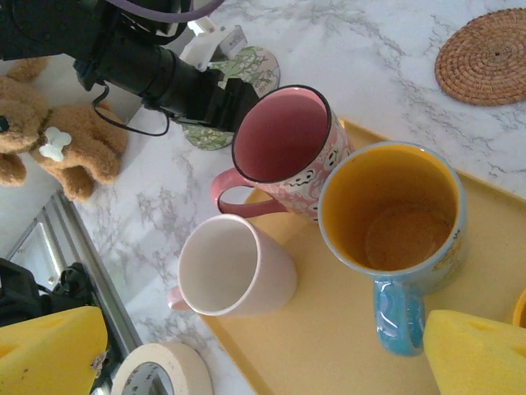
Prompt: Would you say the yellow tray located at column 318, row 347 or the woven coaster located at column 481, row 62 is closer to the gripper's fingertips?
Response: yellow tray

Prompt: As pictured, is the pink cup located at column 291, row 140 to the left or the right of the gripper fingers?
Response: right

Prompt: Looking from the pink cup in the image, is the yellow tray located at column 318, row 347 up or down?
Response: down

